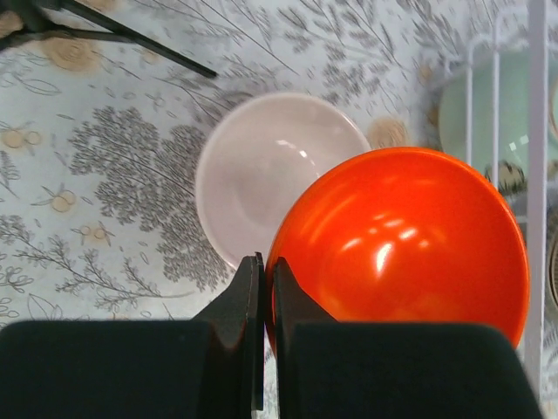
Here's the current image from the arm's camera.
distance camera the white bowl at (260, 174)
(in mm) about 277 mm
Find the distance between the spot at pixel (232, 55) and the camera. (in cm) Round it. about 27 cm
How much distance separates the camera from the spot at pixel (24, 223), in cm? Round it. about 23 cm
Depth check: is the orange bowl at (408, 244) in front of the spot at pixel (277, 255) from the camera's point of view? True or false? false
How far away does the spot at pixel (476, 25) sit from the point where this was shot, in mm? about 336 mm
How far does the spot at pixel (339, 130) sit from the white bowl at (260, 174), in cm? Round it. about 7 cm
